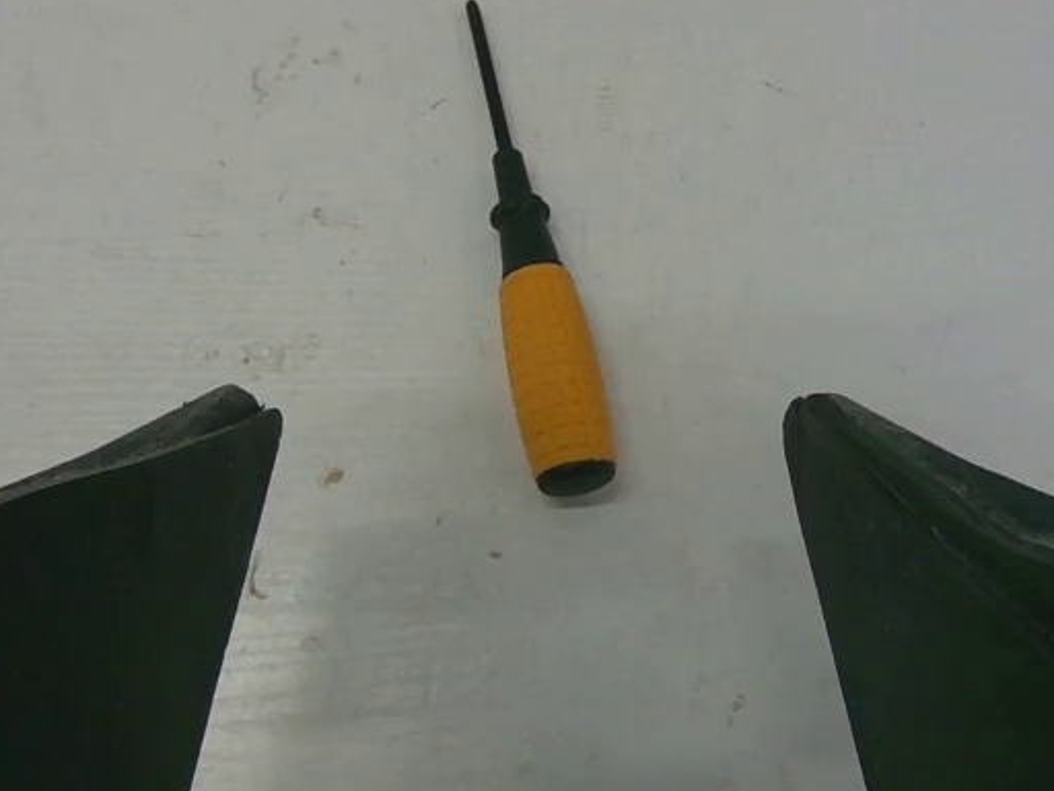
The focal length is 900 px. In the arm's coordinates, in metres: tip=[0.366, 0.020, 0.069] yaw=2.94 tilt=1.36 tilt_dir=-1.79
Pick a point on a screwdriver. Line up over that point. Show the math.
Screwdriver: at (560, 417)
Spot straight below the gripper: (506, 517)
Offset right in the picture ≈ 0.011 m
Offset up in the picture ≈ 0.017 m
Picture right, in the arm's axes = (cos(yaw), sin(yaw)) = (cos(2.94), sin(2.94)) = (-0.980, 0.200)
Picture up, in the arm's axes = (-sin(yaw), cos(yaw)) = (-0.200, -0.980)
Move = offset right * picture right + offset up * picture up = 0.011 * (-0.980, 0.200) + 0.017 * (-0.200, -0.980) = (-0.014, -0.014) m
Target = tip + move = (0.366, 0.020) + (-0.014, -0.014) = (0.352, 0.006) m
Distance to move = sqrt((-0.014)^2 + (-0.014)^2) = 0.01980 m
Lined up before the move (within 0.02 m)? 0.01980 < 0.02, so yes
